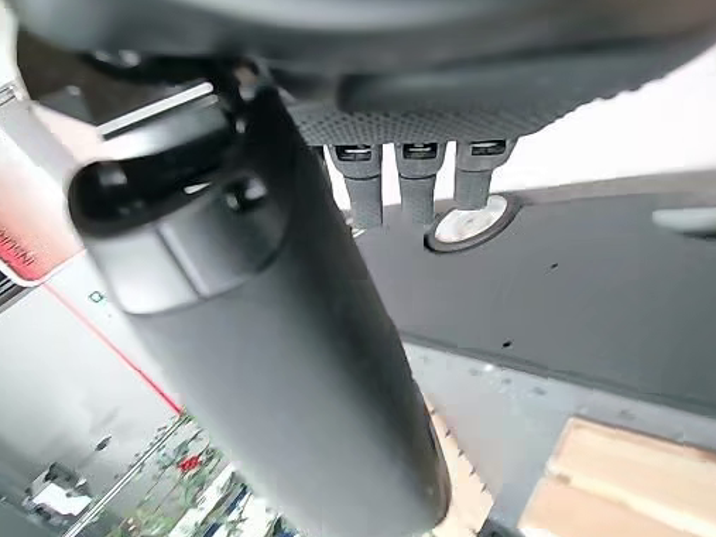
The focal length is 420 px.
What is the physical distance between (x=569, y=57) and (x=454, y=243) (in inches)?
29.85

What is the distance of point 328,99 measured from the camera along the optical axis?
0.209 feet

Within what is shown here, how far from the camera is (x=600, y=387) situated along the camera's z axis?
431 millimetres

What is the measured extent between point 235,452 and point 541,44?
0.229ft

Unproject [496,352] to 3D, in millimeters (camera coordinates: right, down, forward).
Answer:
(176, 106, 539)

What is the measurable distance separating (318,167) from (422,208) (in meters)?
0.128

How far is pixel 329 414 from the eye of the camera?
0.064 meters

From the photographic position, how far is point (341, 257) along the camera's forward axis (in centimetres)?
6.3

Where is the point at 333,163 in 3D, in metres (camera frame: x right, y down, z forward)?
(-0.007, -0.032, 0.127)

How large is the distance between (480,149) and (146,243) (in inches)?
4.66

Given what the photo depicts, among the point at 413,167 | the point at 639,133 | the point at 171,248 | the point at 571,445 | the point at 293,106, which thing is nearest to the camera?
the point at 171,248

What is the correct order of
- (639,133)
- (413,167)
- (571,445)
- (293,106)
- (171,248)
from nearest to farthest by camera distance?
(171,248), (293,106), (413,167), (571,445), (639,133)

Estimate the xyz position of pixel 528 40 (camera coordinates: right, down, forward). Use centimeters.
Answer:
(1.8, -2.5, 4.6)

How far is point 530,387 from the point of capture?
19.81 inches

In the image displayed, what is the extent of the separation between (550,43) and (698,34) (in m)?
0.018

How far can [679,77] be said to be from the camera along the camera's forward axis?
54.2 centimetres

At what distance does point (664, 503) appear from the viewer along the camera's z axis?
35.6 cm

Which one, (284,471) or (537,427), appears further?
(537,427)

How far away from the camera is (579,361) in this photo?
0.464m

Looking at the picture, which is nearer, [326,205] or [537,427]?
[326,205]

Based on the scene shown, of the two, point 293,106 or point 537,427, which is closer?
point 293,106

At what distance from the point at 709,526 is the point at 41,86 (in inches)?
18.70

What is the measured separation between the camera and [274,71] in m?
0.054
